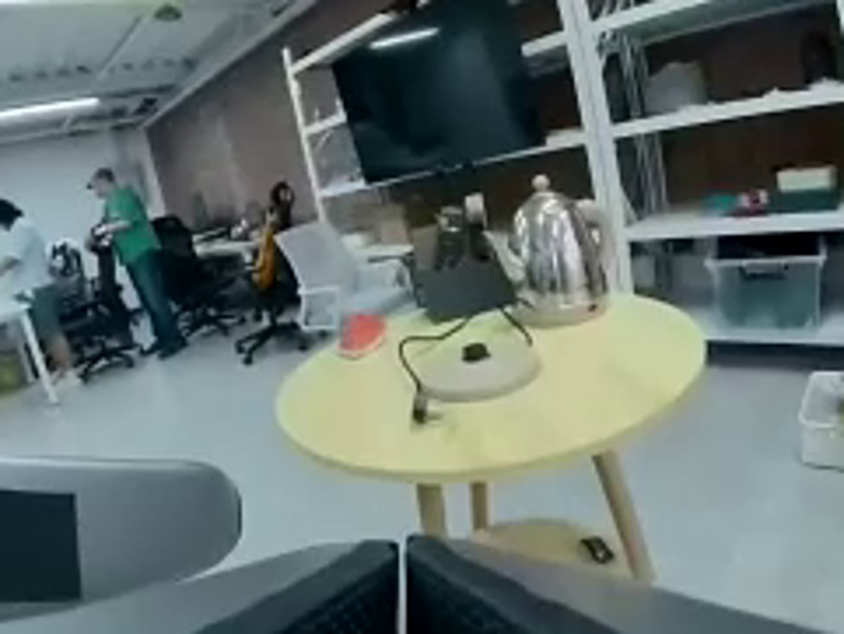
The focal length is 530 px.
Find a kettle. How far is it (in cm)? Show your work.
Location: (558, 253)
Edges: (495, 250), (604, 250)
Apparent span = 604 - 495 = 109 px
Real span: about 17.1 cm
Distance from the camera = focal length * real span / apparent span = 530 * 17.1 / 109 = 83.1 cm
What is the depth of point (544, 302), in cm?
78.8
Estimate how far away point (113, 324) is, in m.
4.42
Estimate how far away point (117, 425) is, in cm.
274.5
